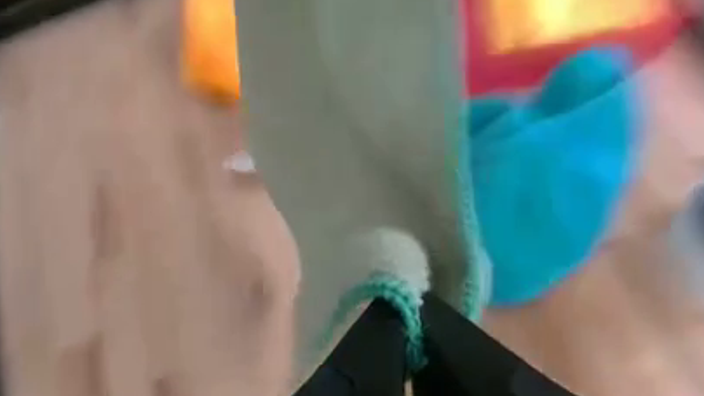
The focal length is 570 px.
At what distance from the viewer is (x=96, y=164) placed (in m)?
0.597

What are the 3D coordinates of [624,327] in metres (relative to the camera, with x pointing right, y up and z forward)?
(0.215, -0.102, 0.438)

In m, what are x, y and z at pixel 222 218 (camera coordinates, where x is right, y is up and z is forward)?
(-0.124, -0.020, 0.543)

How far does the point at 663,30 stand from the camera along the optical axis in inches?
19.64

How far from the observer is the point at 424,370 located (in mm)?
86

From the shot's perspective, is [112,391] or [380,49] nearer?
[380,49]

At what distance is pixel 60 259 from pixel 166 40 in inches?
10.80

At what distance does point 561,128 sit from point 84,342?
0.460m

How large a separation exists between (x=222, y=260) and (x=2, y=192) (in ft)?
0.887

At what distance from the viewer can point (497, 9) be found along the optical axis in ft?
1.777

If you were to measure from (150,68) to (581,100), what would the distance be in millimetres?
458

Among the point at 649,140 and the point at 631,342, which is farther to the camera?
the point at 649,140

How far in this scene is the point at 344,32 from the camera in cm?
13.4

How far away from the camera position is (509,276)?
46.3 centimetres

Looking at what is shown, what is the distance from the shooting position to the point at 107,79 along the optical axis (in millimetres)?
651

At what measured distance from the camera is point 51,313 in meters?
0.526

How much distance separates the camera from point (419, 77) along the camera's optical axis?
130mm

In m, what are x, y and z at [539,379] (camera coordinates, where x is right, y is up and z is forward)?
(0.023, -0.023, 0.069)

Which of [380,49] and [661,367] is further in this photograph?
[661,367]

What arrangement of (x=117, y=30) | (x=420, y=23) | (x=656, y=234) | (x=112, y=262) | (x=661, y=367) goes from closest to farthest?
(x=420, y=23), (x=661, y=367), (x=656, y=234), (x=112, y=262), (x=117, y=30)

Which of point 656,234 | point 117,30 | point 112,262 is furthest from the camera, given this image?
point 117,30

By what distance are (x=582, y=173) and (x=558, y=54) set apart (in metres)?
0.110

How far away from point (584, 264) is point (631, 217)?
6.0 centimetres
